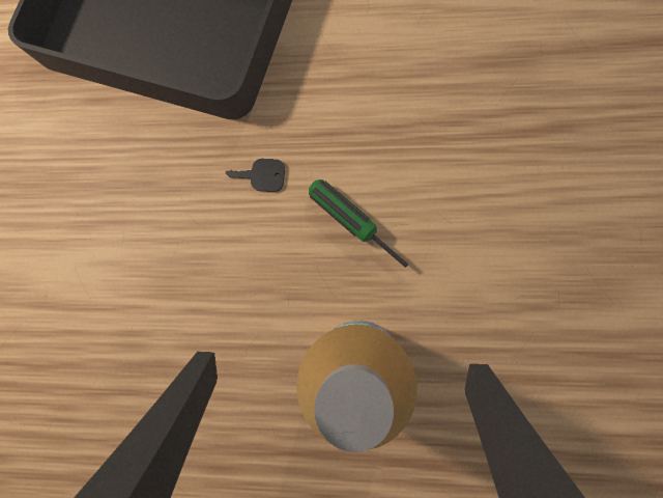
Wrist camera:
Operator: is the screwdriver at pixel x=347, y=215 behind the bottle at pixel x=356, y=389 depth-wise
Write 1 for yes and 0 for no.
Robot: 1
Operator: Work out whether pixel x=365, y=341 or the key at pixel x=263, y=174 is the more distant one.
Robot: key at pixel x=263, y=174
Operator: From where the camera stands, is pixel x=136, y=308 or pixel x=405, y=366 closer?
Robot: pixel x=405, y=366
